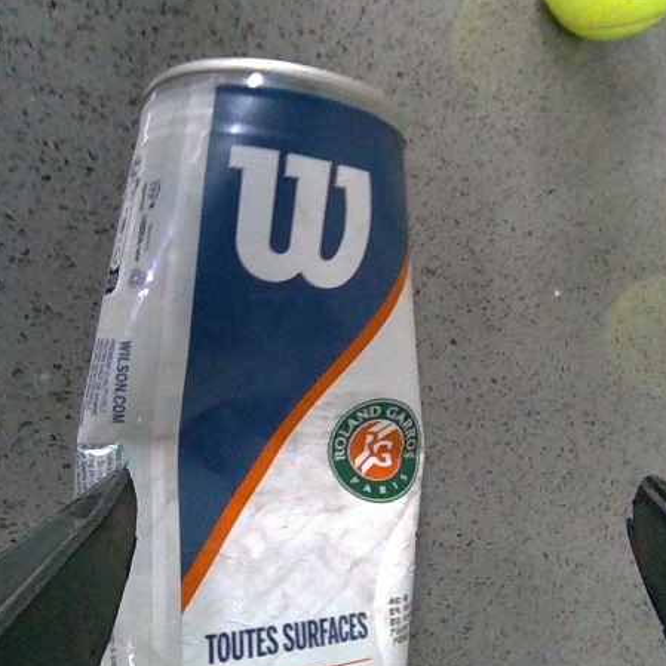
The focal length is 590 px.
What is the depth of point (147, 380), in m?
0.13
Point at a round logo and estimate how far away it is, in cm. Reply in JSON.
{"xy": [377, 438], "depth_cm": 14.7}
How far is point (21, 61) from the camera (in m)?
0.18
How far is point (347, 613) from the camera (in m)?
0.14
